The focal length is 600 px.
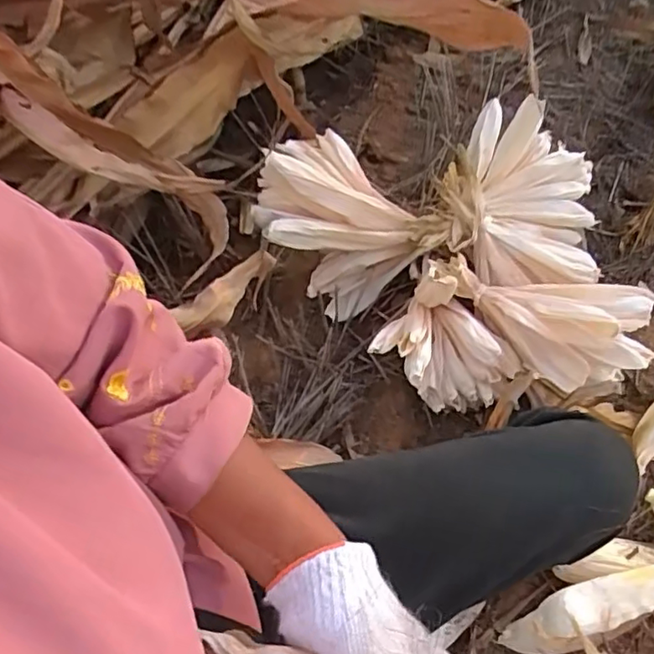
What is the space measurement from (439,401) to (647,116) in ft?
2.924

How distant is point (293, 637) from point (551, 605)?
1.438 feet

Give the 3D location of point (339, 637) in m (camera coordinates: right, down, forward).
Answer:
(0.006, 0.146, 0.268)

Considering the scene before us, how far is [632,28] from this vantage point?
1318mm

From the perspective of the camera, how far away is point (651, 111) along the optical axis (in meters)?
1.268

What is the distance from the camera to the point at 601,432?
413 mm

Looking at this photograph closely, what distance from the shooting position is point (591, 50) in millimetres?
1351

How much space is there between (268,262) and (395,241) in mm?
229

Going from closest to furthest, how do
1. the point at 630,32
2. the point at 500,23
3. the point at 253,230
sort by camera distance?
1. the point at 500,23
2. the point at 253,230
3. the point at 630,32

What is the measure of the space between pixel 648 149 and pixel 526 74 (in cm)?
30.0

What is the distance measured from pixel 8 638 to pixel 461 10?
0.691m

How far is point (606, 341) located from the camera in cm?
68.5

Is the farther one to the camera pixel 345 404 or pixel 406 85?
pixel 406 85

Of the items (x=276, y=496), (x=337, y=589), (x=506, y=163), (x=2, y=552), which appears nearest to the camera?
(x=2, y=552)

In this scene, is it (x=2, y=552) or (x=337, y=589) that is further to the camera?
(x=337, y=589)

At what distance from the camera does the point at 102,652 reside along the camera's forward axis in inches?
8.63

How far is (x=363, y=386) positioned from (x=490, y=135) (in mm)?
423

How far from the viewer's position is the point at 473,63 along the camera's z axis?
1350mm

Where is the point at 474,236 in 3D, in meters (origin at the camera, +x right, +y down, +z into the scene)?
(0.210, -0.124, 0.853)

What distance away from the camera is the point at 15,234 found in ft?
0.955

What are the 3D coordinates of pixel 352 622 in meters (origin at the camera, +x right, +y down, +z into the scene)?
(0.012, 0.140, 0.270)

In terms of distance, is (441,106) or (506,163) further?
(441,106)

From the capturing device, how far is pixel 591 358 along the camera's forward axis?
71.9cm
